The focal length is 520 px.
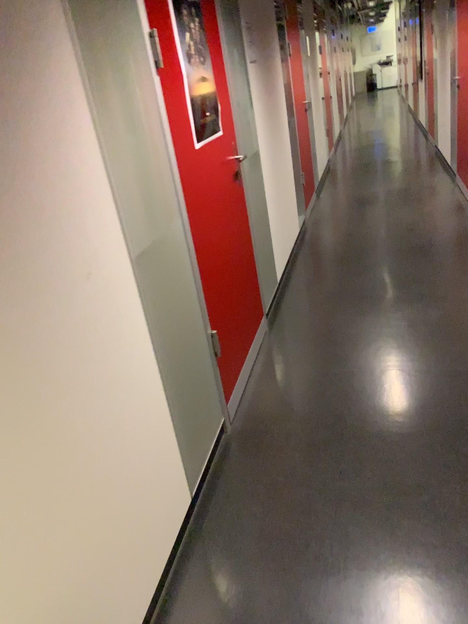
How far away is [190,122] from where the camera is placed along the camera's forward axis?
6.91 feet

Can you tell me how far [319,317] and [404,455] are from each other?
1.36m

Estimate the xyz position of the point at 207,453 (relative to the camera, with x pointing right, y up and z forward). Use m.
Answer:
(-0.11, -0.61, 2.14)

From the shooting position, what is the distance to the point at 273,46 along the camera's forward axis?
402cm

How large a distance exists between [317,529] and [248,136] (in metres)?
2.18

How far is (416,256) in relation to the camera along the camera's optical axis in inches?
155

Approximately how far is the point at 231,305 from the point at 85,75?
4.68 feet

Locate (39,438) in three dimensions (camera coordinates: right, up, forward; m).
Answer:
(-0.41, -0.28, 1.08)

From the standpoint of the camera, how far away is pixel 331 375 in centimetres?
263

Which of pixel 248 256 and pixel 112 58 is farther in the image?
pixel 248 256

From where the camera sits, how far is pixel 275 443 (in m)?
2.22

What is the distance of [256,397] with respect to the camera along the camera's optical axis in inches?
101

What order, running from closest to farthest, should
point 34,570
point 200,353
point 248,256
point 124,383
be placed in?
point 34,570 < point 124,383 < point 200,353 < point 248,256

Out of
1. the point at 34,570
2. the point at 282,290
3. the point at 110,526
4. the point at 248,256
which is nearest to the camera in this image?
the point at 34,570

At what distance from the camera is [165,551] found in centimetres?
167

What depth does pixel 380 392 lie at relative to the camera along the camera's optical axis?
2.43 meters

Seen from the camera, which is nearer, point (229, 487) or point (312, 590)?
point (312, 590)

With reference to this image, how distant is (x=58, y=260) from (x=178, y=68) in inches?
44.5

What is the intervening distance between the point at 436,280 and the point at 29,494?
3.05 metres

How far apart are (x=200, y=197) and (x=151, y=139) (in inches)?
19.7

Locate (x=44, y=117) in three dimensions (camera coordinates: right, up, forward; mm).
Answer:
(-420, 418, 1151)

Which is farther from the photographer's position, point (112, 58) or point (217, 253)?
point (217, 253)

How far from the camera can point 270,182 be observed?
363 centimetres
